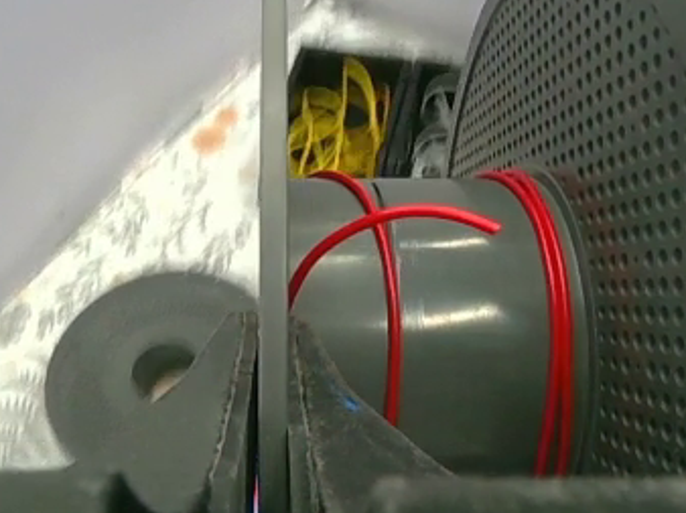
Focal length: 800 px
Operator: Distance of pixel <98, 120> from camera < 100 cm? (yes/no)
Robot: Yes.
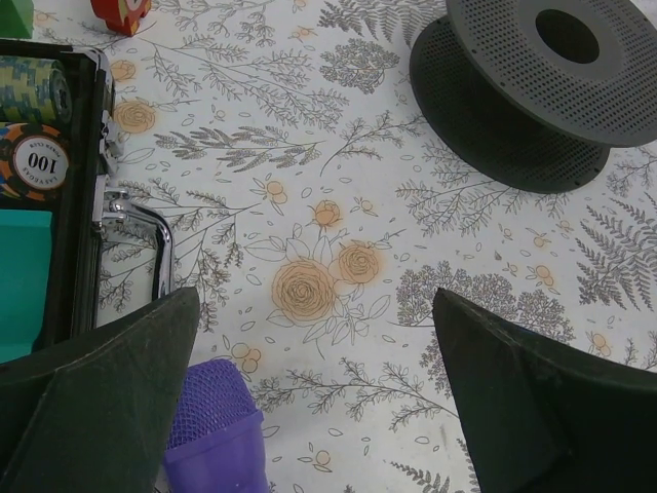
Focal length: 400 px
Operator: Distance of pixel <103, 428> from camera < 16 cm? (yes/no)
Robot: Yes.
